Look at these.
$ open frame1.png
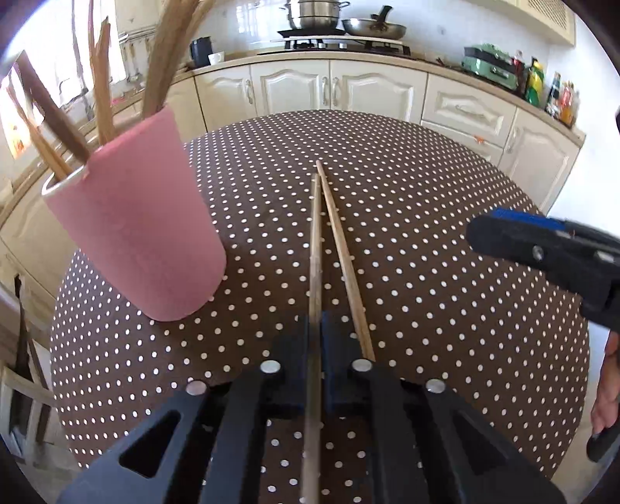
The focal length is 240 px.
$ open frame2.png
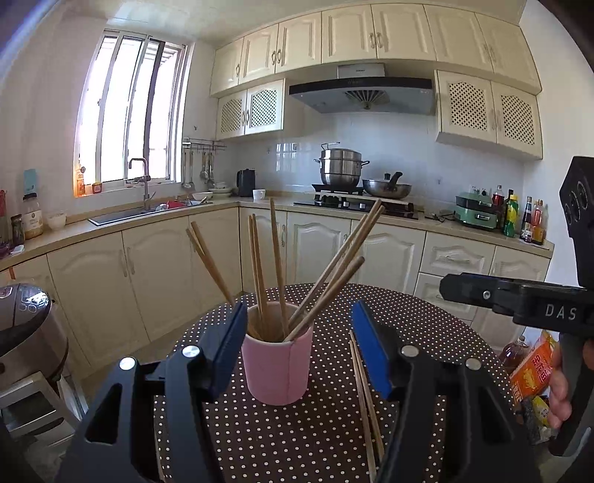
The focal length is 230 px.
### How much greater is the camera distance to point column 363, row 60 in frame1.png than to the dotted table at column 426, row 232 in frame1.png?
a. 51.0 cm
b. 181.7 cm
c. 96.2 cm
a

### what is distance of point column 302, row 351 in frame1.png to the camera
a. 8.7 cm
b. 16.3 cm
a

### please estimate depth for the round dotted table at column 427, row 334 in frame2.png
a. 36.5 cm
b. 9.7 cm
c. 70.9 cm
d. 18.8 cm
a

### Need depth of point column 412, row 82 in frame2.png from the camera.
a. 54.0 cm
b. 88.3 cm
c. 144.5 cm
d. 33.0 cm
b

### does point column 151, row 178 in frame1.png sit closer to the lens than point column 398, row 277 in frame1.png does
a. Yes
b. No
a

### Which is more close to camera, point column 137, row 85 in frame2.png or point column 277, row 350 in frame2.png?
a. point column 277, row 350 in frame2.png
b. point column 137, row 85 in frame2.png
a

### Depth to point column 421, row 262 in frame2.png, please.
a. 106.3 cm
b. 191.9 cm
a

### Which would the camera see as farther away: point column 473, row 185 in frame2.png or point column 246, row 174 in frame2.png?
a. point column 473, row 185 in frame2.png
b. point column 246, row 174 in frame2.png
b

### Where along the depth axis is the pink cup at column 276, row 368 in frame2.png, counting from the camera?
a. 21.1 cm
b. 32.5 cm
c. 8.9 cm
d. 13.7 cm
a

